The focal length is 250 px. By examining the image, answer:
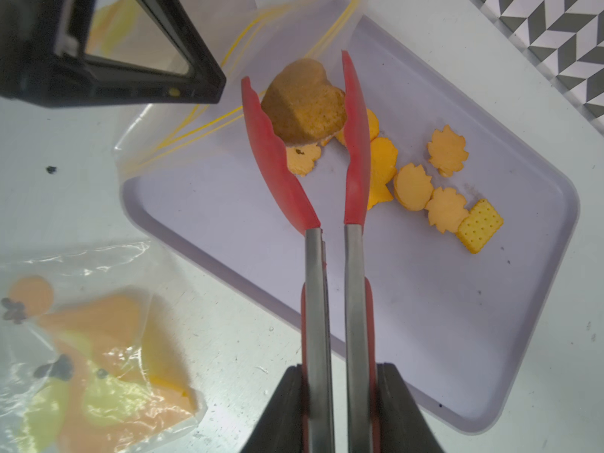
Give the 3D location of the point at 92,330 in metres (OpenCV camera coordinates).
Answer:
(-0.160, 0.075, 0.204)

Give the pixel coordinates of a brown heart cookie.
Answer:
(305,102)

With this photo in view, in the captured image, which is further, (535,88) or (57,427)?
(535,88)

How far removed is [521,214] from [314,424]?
305 mm

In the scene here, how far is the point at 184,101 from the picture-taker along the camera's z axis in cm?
14.1

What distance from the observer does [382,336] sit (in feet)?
0.752

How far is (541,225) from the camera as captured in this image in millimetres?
261

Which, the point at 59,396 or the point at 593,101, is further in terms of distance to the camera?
the point at 593,101

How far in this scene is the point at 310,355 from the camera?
81mm

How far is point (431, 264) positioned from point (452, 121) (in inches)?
5.69

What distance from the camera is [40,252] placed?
0.209 metres

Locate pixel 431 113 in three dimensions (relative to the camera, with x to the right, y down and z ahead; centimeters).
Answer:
(13.8, -11.1, 26.3)

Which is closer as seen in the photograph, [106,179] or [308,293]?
[308,293]

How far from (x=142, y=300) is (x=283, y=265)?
11.6cm

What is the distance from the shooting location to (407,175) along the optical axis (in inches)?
9.33

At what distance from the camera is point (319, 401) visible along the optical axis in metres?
0.075

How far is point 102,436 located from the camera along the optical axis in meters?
0.194

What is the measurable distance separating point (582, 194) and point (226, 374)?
0.416m

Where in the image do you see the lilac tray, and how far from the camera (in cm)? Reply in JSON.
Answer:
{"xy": [494, 333], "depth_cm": 24.1}
